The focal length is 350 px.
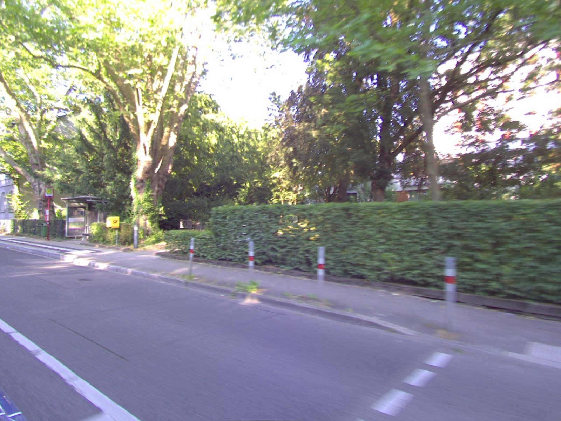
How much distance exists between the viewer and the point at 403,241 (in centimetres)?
701

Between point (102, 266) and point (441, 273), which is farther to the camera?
point (102, 266)

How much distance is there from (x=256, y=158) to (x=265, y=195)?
3.62 meters

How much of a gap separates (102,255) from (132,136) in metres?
6.21

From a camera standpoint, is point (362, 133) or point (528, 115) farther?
point (362, 133)

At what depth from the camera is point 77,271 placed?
10023 mm

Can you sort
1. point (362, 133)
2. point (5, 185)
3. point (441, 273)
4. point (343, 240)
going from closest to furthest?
1. point (441, 273)
2. point (343, 240)
3. point (362, 133)
4. point (5, 185)

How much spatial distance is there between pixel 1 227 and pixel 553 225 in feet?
117

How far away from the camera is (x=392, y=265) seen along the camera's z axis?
7.26 m

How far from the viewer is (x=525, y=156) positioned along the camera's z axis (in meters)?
14.6

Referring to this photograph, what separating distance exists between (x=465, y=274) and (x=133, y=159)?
55.9 feet

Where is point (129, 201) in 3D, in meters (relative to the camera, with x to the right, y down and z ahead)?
(-7.67, -0.45, 17.37)

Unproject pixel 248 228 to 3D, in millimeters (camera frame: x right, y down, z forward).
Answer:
(-888, 472, 9569)

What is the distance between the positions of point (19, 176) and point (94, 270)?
2525 cm

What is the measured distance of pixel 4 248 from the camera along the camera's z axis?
1712 cm

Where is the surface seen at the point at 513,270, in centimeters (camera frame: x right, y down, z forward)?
(384, 96, 597)

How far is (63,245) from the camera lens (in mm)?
16659

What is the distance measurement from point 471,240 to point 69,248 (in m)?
15.8

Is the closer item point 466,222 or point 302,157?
point 466,222

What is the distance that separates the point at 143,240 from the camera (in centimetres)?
1587

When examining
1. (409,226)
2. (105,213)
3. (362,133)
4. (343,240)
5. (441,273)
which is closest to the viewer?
(441,273)

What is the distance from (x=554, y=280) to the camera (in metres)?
5.69

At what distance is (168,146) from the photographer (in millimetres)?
16810
